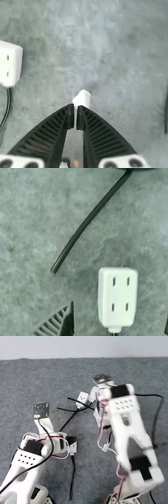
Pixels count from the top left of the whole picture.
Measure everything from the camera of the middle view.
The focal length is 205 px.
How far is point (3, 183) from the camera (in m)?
0.17
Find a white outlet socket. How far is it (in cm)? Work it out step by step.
Position in the image: (117, 298)
Endpoints: (97, 297), (136, 298)
Size in the image = √((136 − 97)² + (298 − 297)²) = 39 px
True size ≈ 3.3 cm
Distance = focal length × true size ÷ size in the image = 205 × 3.3 ÷ 39 = 17.3 cm
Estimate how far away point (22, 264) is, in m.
0.17
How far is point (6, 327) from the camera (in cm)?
16.9
